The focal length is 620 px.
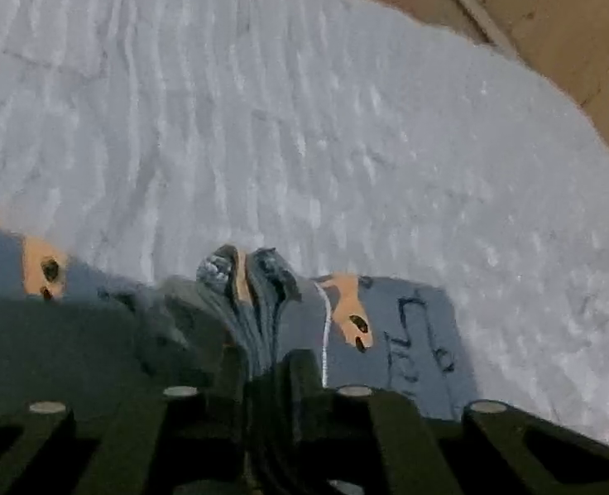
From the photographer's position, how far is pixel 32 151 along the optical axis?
278mm

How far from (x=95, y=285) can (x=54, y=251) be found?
0.070 ft

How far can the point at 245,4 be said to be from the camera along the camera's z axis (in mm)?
470

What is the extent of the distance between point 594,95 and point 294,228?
0.871m

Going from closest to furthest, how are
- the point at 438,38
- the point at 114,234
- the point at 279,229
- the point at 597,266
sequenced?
the point at 114,234 < the point at 279,229 < the point at 597,266 < the point at 438,38

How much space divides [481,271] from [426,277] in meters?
0.058

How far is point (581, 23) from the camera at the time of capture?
1.025 metres

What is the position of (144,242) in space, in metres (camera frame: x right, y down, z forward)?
(-0.072, -0.002, 0.271)

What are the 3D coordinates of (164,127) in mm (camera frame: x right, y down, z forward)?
(-79, -67, 335)

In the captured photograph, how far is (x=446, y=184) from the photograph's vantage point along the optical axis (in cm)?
45.2

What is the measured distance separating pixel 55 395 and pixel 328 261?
0.171 metres

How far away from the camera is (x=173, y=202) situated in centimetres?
29.9

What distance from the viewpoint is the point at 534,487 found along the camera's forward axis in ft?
0.265

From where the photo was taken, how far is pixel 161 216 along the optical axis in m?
0.288

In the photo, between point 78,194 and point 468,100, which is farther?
point 468,100

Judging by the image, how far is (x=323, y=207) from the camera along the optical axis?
0.355 metres

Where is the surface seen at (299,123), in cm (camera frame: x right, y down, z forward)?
(-0.3, -8.2, 40.2)

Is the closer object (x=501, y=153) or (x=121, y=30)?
(x=121, y=30)

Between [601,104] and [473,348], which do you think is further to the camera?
[601,104]

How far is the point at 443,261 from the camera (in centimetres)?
38.2

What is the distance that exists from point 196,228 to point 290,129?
4.94 inches

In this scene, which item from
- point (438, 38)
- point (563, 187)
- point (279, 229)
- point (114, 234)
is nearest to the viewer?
point (114, 234)

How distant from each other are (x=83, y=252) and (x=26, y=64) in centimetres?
14.4
